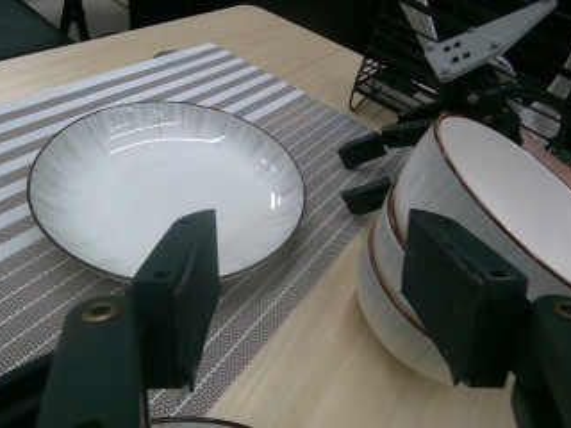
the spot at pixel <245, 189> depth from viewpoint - 306 millimeters
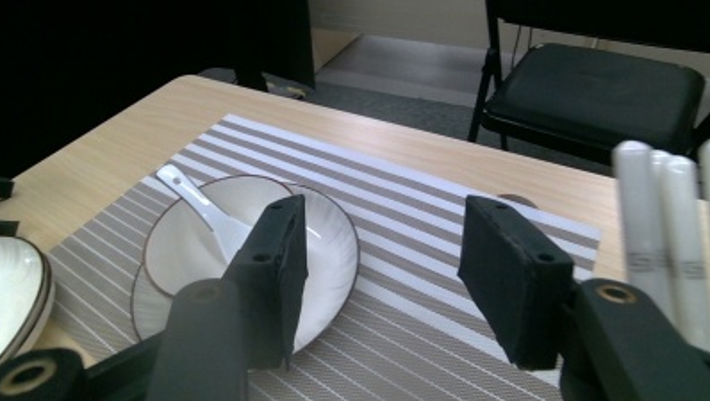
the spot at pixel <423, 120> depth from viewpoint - 1568 millimeters
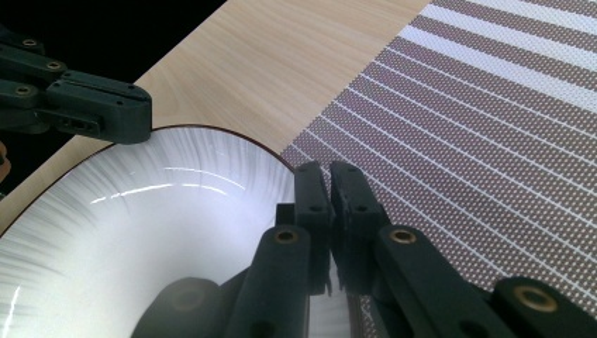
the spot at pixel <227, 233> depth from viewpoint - 163 millimeters
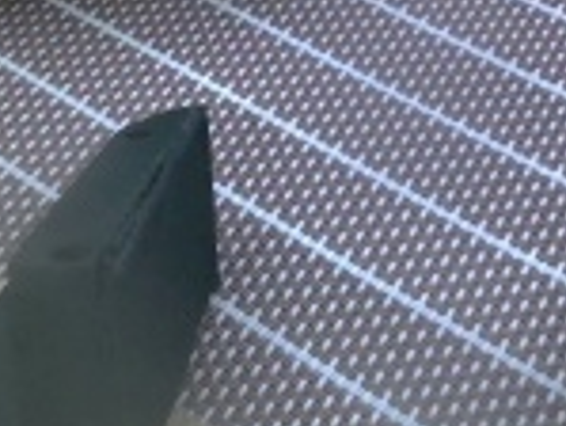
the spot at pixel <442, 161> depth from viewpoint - 114 millimeters
